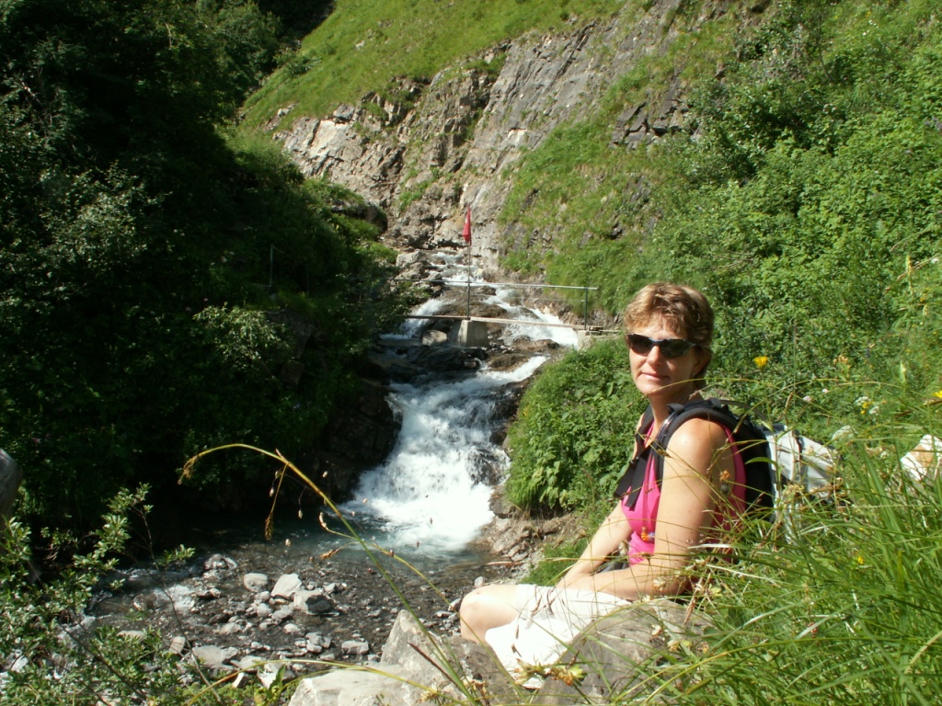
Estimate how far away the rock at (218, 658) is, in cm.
710.0
